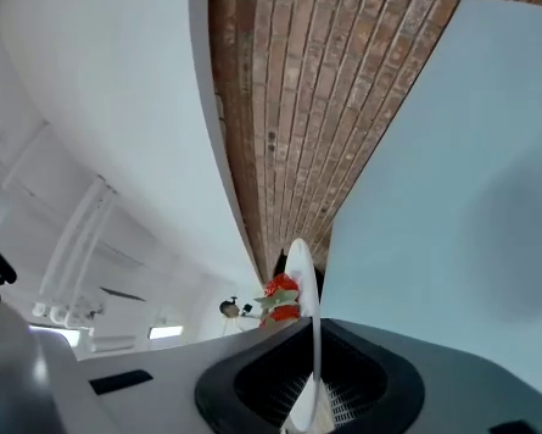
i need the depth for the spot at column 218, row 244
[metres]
1.971m
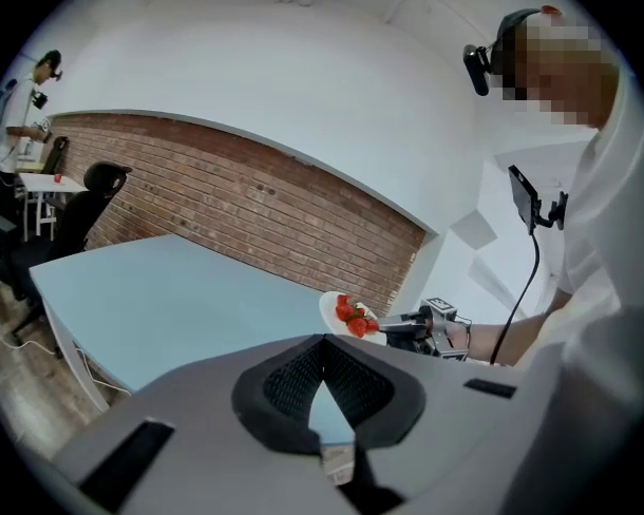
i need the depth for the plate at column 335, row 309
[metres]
0.307m
